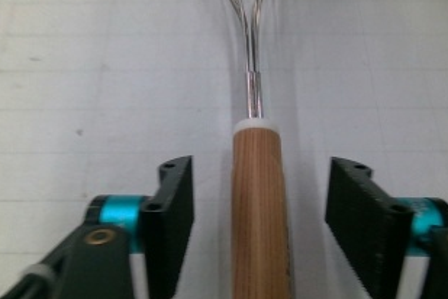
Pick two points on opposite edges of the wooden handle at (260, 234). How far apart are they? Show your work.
Real span ≈ 1.7 cm
Endpoints: (233, 235), (288, 234)
Apparent span = √((288 - 233)² + (235 - 234)²) = 55 px
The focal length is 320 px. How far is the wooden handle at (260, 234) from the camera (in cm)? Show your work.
Distance from the camera = focal length · real span / apparent span = 320 · 1.7 / 55 = 9.9 cm
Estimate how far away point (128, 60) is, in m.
0.140
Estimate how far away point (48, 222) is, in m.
0.116
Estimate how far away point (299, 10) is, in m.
0.149
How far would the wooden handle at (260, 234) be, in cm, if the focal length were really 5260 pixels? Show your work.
Distance from the camera = focal length · real span / apparent span = 5260 · 1.7 / 55 = 162.6 cm
